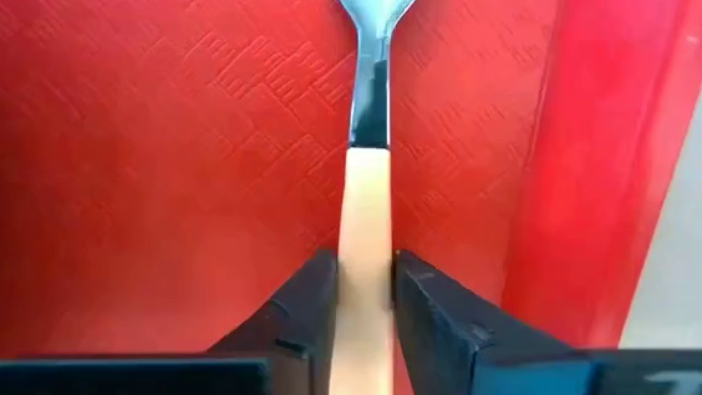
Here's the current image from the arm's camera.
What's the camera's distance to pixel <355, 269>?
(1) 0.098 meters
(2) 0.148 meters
(1)
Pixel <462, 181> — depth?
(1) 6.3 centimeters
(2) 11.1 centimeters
(2)
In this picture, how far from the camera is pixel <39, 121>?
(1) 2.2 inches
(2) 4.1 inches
(2)
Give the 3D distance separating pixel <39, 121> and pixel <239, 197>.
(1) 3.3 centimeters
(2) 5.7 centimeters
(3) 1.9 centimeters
(2)
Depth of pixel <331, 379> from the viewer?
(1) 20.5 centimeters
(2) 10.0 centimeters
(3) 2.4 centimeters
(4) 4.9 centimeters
(2)
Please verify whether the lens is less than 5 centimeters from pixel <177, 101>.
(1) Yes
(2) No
(2)
